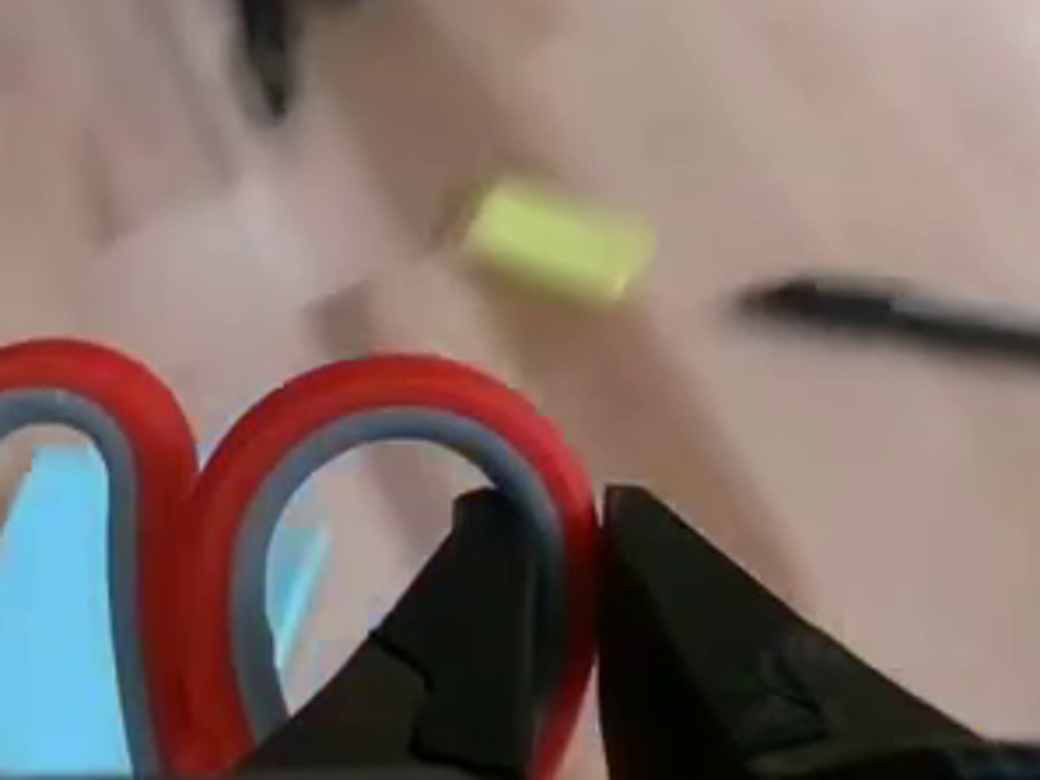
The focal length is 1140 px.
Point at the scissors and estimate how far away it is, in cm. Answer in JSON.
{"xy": [194, 515], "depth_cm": 10.3}
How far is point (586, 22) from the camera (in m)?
0.33
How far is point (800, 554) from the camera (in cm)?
27.9
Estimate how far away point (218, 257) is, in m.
0.31
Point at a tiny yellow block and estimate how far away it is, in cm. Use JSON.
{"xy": [576, 246], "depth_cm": 30.0}
